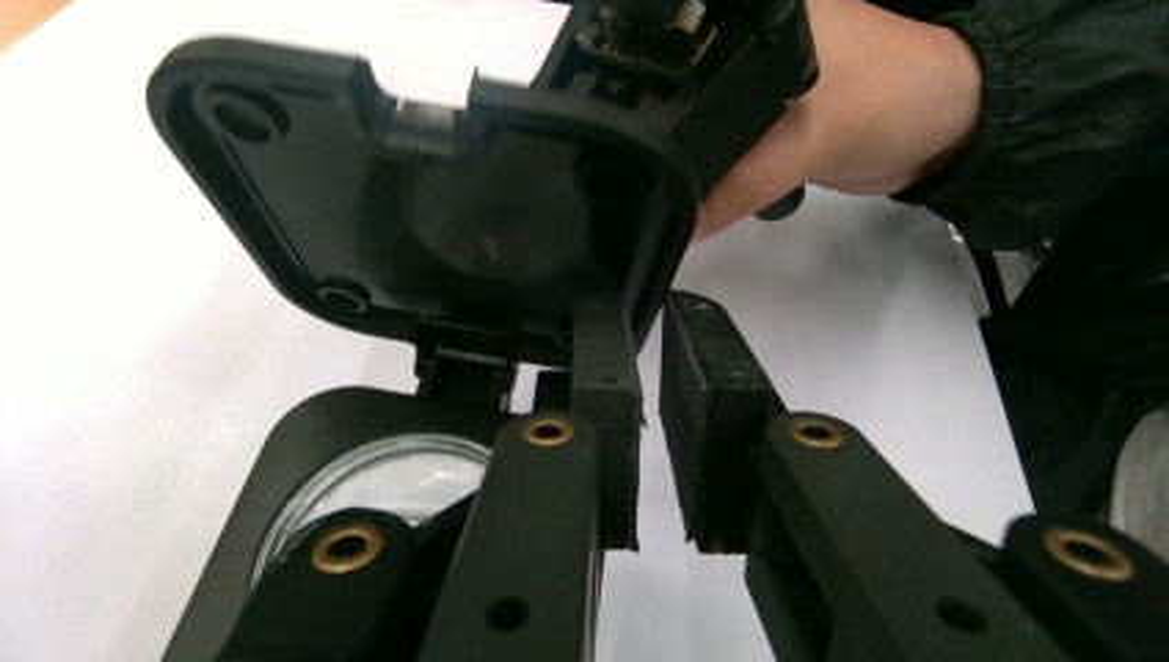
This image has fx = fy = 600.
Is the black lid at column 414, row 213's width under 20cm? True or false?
True

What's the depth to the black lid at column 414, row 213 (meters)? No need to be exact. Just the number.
0.11

